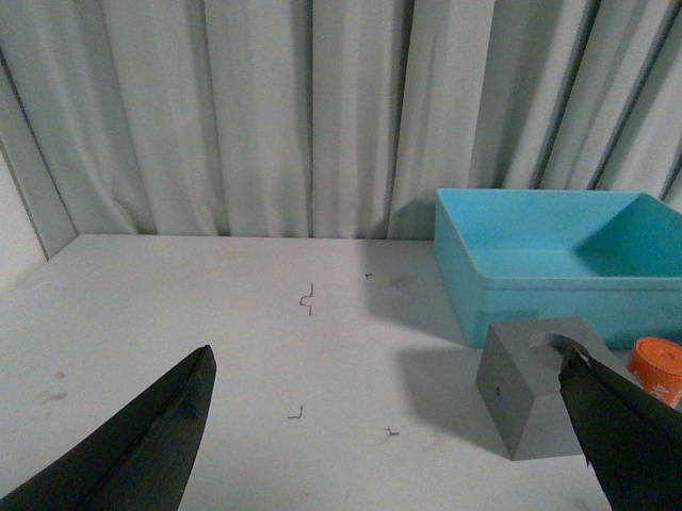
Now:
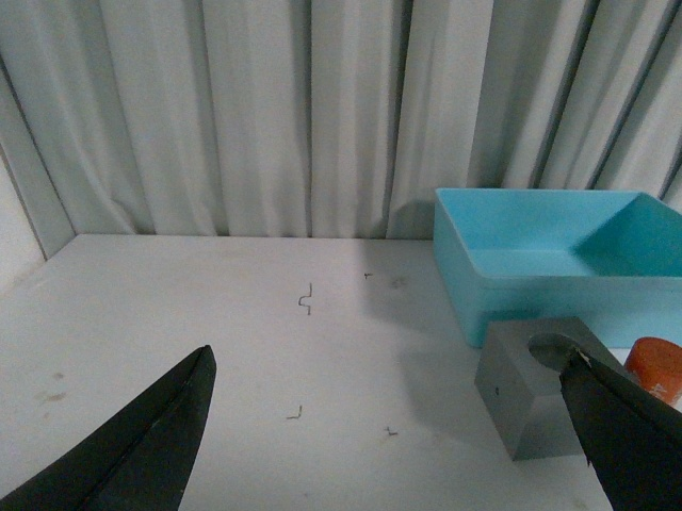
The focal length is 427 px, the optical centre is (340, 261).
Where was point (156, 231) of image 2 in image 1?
[157, 231]
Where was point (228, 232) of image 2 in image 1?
[229, 232]
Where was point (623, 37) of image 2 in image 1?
[624, 38]
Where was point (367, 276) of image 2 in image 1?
[368, 276]
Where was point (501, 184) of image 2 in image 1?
[502, 185]
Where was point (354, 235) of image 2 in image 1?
[355, 236]
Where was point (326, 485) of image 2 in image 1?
[327, 485]
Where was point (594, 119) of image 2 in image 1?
[595, 120]
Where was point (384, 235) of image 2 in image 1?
[385, 236]
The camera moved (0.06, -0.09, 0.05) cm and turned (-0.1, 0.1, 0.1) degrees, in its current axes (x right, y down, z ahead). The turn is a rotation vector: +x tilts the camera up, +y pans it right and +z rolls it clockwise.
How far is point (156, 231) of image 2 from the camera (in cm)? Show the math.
Match in image 1: (157, 231)
Lens distortion: small
With the camera's turn undone = (157, 231) rotated by (0.1, -0.1, -0.1) degrees = (156, 231)
Shift in x = 156 - 156 = 0 px, too small to triangulate
Depth ≈ 69.0 cm
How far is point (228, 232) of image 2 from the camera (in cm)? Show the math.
Match in image 1: (229, 232)
Lens distortion: small
With the camera's turn undone = (229, 232) rotated by (0.1, -0.1, -0.1) degrees = (228, 231)
Shift in y = 231 - 232 = -1 px, too small to triangulate
Depth ≈ 70.1 cm
